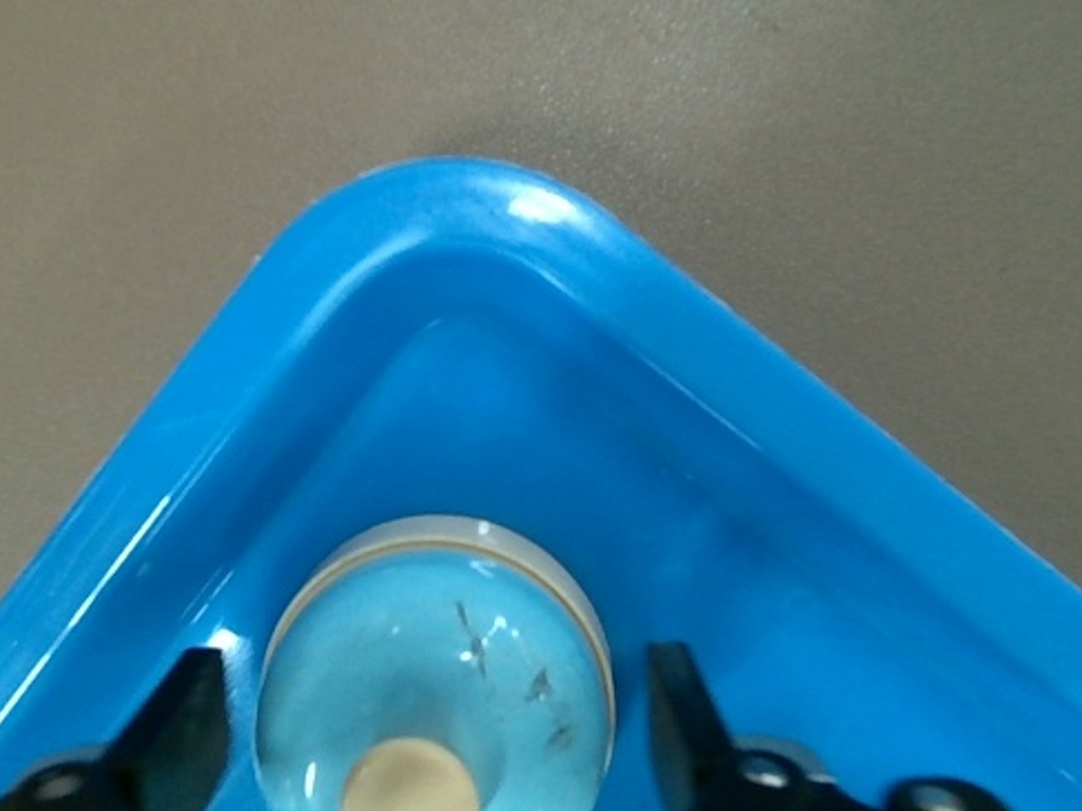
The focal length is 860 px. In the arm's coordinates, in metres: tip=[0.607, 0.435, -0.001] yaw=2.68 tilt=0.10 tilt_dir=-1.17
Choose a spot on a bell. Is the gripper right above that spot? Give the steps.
Bell: at (437, 696)
Where the gripper would land: (435, 672)
Error right in the image ≈ 0.006 m
Error up in the image ≈ 0.011 m (measured in the arm's xy plane; from this camera angle, the point appears below the landing spot)
Image right, in the arm's axes = (cos(yaw), sin(yaw)) = (cos(2.68), sin(2.68)) = (-0.895, 0.445)
Image up, in the arm's axes = (-sin(yaw), cos(yaw)) = (-0.445, -0.895)
Move = error right × image right + error up × image up = 0.006 × (-0.895, 0.445) + 0.011 × (-0.445, -0.895) = (-0.010, -0.007) m
Goal = tip + move = (0.607, 0.435) + (-0.010, -0.007) = (0.597, 0.428) m
Distance to move = √((-0.010)² + (-0.007)²) = 0.012 m
Lined up (within 0.02 m)? 0.012 < 0.02, so yes
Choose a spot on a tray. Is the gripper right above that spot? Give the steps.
Tray: at (511, 258)
Where the gripper would land: (435, 672)
Error right in the image ≈ 0.018 m
Error up in the image ≈ 0.077 m
Image right, in the arm's axes = (cos(yaw), sin(yaw)) = (cos(2.68), sin(2.68)) = (-0.895, 0.445)
Image up, in the arm's axes = (-sin(yaw), cos(yaw)) = (-0.445, -0.895)
Move = error right × image right + error up × image up = 0.018 × (-0.895, 0.445) + 0.077 × (-0.445, -0.895) = (-0.050, -0.061) m
Goal = tip + move = (0.607, 0.435) + (-0.050, -0.061) = (0.557, 0.374) m
Distance to move = √((-0.050)² + (-0.061)²) = 0.079 m
Lined up (within 0.02 m)? 0.079 ≥ 0.02, so no
